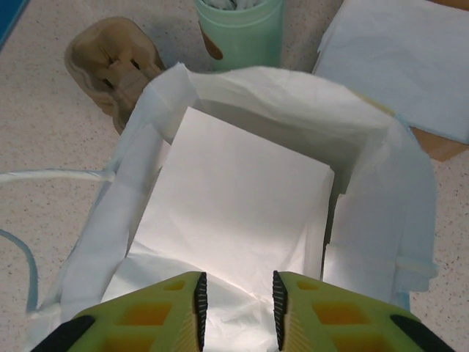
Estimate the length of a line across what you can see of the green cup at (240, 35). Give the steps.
Physical size ≈ 9.7 cm
Edges: (203, 35), (282, 35)
Size in pixels = 282 - 203 = 79 px
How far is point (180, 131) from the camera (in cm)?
16.7
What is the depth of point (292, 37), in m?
0.450
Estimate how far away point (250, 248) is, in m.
0.168
